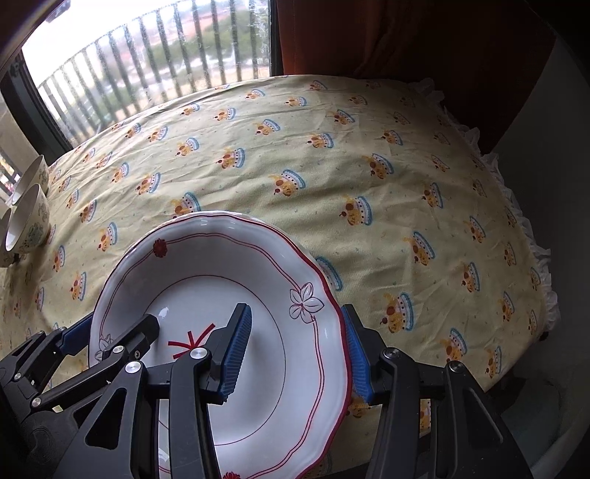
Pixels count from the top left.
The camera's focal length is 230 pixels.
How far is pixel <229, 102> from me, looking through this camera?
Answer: 31.7 cm
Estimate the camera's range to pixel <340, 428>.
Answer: 15.0 cm
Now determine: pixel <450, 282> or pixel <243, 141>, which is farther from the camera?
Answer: pixel <243, 141>
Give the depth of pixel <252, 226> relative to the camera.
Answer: 12.6 cm
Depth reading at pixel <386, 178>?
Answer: 25.2 cm
